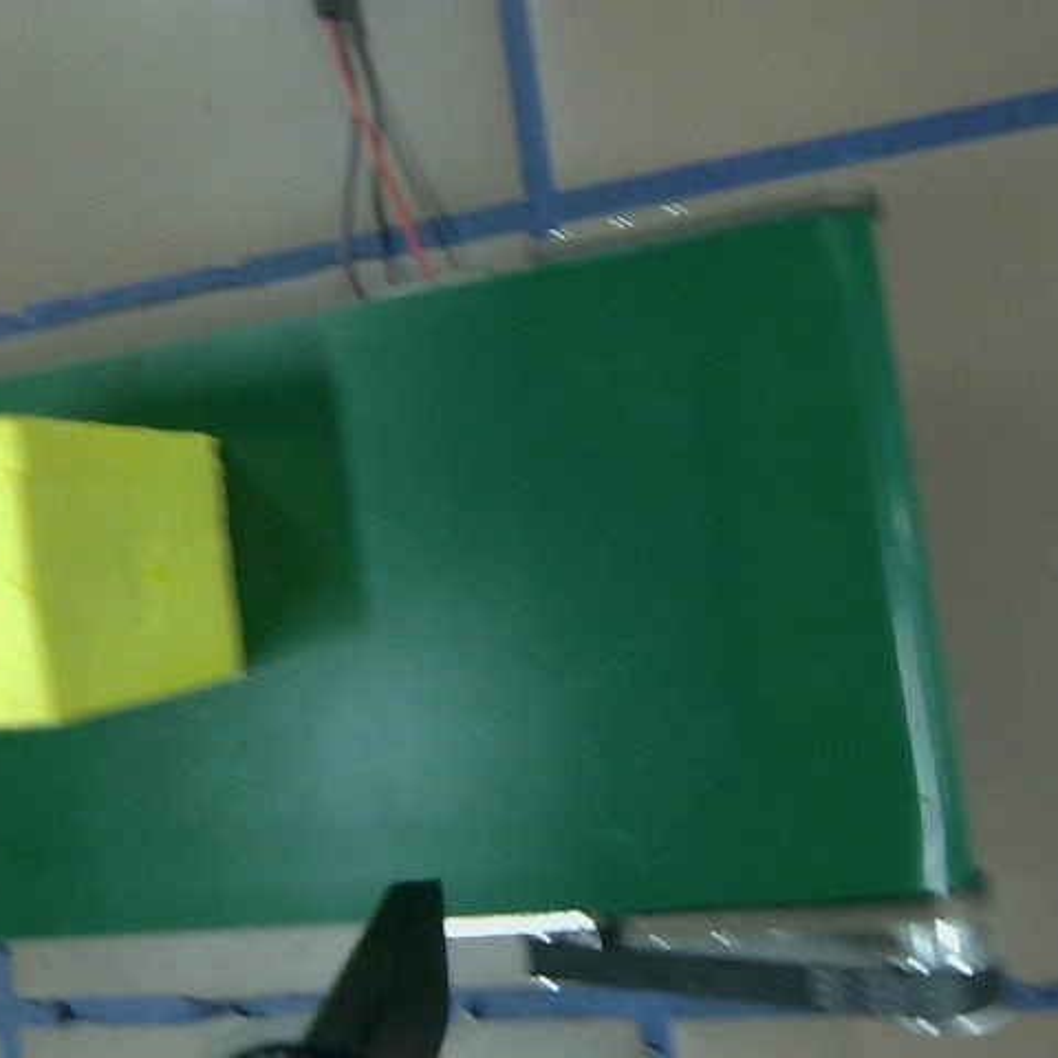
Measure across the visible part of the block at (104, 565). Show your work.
Actual size: about 6.6 cm
Edge pixels: (104, 426), (104, 710)
Apparent size = 710 - 426 = 284 px
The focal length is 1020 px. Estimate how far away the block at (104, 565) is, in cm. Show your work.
Distance from the camera = focal length * actual size / apparent size = 1020 * 6.6 / 284 = 23.7 cm
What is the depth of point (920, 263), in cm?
29.3
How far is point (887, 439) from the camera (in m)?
0.23
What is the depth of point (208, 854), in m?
0.26
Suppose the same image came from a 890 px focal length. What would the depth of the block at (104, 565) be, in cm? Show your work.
Distance from the camera = focal length * actual size / apparent size = 890 * 6.6 / 284 = 20.7 cm
